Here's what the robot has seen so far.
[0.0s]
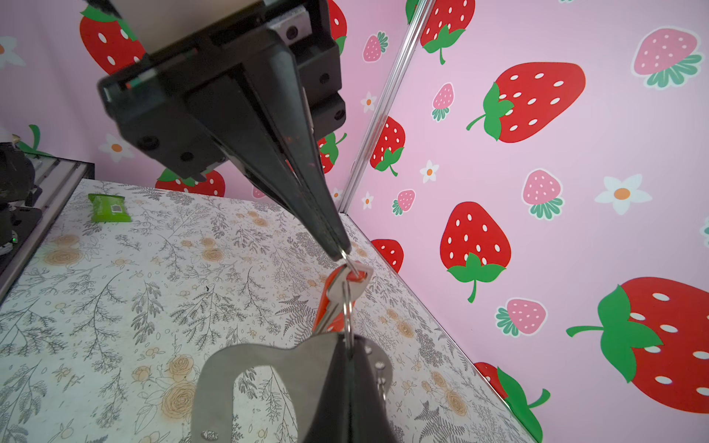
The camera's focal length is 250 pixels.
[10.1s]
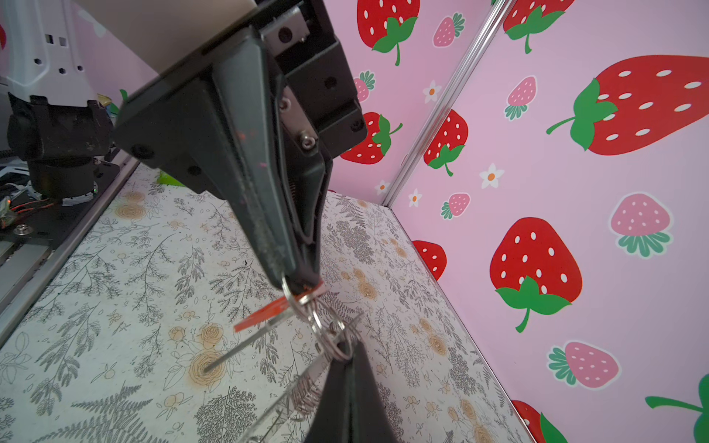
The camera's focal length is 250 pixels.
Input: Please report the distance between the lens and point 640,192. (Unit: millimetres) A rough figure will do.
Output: 409 millimetres
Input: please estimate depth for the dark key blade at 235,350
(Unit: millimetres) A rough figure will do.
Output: 322 millimetres
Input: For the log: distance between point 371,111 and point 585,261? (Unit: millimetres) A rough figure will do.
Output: 614 millimetres
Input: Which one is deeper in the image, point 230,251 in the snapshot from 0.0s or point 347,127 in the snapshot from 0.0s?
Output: point 347,127 in the snapshot from 0.0s
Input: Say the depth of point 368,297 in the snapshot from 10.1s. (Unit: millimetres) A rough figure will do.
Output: 517 millimetres
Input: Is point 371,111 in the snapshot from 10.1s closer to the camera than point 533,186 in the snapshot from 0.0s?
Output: nope
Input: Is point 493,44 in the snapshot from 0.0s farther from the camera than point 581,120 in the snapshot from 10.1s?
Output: yep
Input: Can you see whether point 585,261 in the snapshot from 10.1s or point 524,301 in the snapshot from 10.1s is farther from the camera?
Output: point 524,301 in the snapshot from 10.1s
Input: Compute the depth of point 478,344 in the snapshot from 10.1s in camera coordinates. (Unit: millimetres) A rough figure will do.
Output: 584 millimetres
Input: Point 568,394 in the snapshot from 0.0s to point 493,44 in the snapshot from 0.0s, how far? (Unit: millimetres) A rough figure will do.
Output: 719 millimetres
